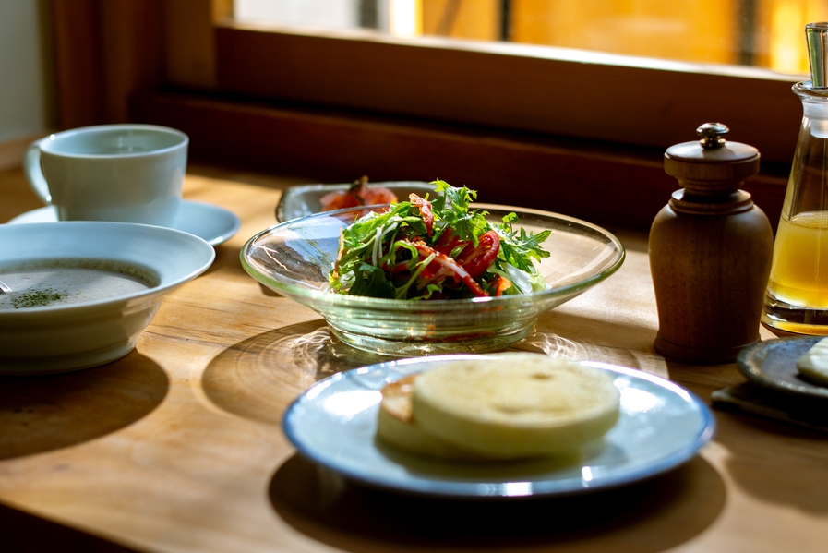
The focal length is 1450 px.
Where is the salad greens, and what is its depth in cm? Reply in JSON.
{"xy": [438, 252], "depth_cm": 81.0}
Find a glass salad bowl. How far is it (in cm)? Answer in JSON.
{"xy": [428, 320], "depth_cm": 75.5}
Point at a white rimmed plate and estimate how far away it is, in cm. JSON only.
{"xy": [601, 465], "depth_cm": 63.1}
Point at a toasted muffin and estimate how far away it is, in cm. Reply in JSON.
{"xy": [515, 405], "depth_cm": 62.9}
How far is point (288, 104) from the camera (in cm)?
130.9
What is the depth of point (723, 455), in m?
0.68
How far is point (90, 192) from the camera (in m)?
0.94
